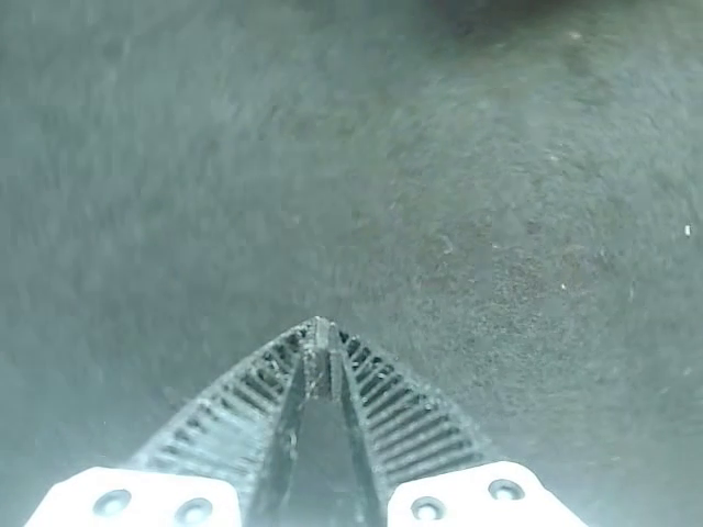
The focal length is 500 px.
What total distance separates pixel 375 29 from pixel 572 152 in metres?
0.067

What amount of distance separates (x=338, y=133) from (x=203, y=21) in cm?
5.7

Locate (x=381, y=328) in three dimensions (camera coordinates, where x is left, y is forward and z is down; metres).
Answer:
(-0.010, 0.137, 0.020)

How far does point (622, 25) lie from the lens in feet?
0.459

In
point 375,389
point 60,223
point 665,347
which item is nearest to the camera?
point 375,389

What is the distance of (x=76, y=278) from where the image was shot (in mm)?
150

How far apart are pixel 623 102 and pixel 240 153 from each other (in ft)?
0.356

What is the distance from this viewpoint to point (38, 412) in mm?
146

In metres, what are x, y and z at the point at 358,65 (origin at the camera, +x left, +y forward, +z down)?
(-0.004, 0.148, -0.056)

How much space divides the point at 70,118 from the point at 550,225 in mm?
147

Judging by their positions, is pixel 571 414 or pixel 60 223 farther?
pixel 60 223

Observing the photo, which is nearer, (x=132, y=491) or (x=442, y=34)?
(x=132, y=491)

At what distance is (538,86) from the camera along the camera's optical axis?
141 mm

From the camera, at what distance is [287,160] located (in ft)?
0.481

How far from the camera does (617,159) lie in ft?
0.443

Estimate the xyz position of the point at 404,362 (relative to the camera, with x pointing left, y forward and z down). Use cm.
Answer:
(-1.6, 13.5, 2.9)

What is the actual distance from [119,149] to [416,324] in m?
0.104

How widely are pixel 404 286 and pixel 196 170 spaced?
0.233 feet

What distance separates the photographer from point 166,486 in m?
0.073

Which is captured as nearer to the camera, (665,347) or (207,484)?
(207,484)

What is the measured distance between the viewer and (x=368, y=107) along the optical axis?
5.74 inches

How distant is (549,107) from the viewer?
0.139 metres

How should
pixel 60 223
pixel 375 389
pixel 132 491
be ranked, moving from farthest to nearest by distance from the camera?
pixel 60 223, pixel 375 389, pixel 132 491
